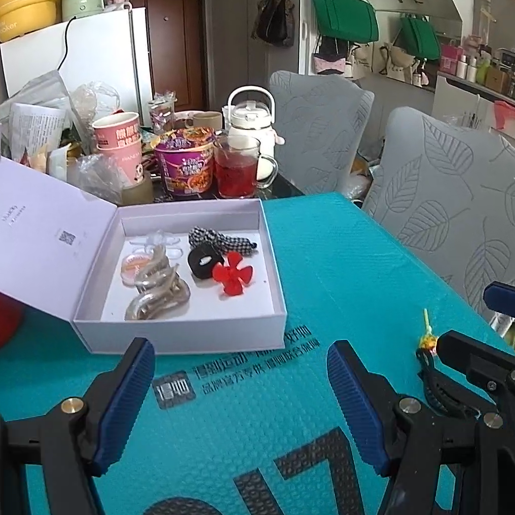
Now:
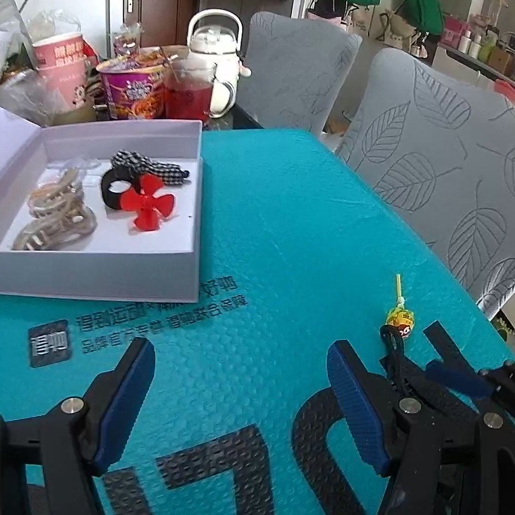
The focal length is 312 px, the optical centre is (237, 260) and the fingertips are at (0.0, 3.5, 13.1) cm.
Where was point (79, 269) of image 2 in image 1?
[189, 332]
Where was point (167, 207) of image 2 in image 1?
[247, 276]
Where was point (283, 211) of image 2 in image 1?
[334, 269]
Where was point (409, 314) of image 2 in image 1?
[435, 338]
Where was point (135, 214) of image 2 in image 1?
[222, 282]
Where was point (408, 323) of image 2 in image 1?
[435, 344]
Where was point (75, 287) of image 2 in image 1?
[186, 345]
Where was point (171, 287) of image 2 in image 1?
[264, 339]
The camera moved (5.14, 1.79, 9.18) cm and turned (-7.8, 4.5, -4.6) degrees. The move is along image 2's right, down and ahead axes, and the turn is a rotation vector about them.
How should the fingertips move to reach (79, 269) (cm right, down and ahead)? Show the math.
In image 1: (189, 332)
Lens distortion: too large to triangulate
Depth by eye ≈ 20.9 cm
Right of the camera ≈ -11.7 cm
Down from the camera ≈ 0.7 cm
From the fingertips = (right, down, depth) − fingertips = (-11.7, 0.7, 20.9) − (0.0, 3.5, 13.1) = (-11.7, -2.8, 7.8) cm
Is that point where the fingertips would close? no
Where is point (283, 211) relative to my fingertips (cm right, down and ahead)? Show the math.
In image 1: (334, 269)
Lens distortion: too large to triangulate
Depth by eye ≈ 33.4 cm
Right of the camera ≈ 5.0 cm
Down from the camera ≈ -5.4 cm
From the fingertips = (right, down, depth) − fingertips = (5.0, -5.4, 33.4) − (0.0, 3.5, 13.1) = (5.0, -8.9, 20.3) cm
Is that point where the fingertips would close? no
